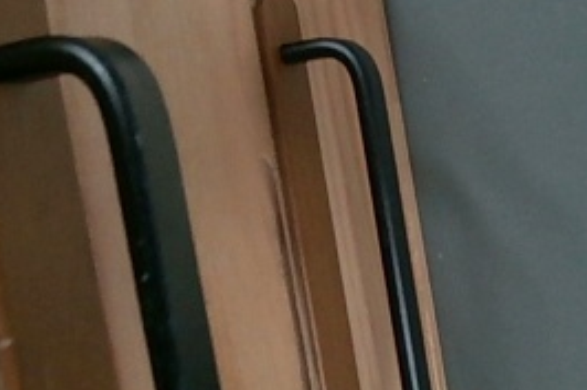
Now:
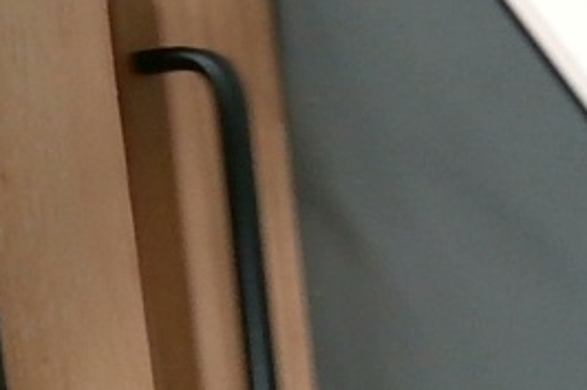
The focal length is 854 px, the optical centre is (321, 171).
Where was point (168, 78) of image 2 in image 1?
[310, 65]
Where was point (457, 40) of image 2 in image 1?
[558, 16]
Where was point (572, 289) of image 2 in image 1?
out of view
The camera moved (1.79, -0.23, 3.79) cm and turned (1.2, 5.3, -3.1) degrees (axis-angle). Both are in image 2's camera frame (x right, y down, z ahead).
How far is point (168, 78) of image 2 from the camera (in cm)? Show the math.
Same point in image 1: (310, 65)
Lens distortion: small
With the camera's turn undone = (310, 65) rotated by (-1.2, -5.3, 3.1) degrees = (236, 80)
Shift in x = 236 − 168 = 68 px
Pixels from centre = 236 − 321 = -85 px
Depth = (focal length × move right − pixels from centre × move ahead) / shift = (854 × 1.79 − (-85) × 3.79) / 68 = (1528.66 − (-322.15)) / 68 = 1850.81 / 68 = 27.2 cm
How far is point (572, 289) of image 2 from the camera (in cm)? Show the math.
Same point in image 1: out of view, so can't triangulate
Depth ≈ 35.8 cm
